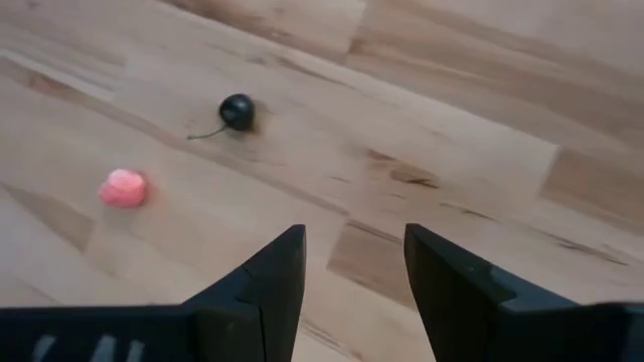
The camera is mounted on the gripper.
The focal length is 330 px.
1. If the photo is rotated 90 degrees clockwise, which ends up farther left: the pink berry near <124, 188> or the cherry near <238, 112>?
the pink berry
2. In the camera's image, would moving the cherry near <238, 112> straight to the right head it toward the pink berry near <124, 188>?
no
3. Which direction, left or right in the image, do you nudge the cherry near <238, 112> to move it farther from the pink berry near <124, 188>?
right
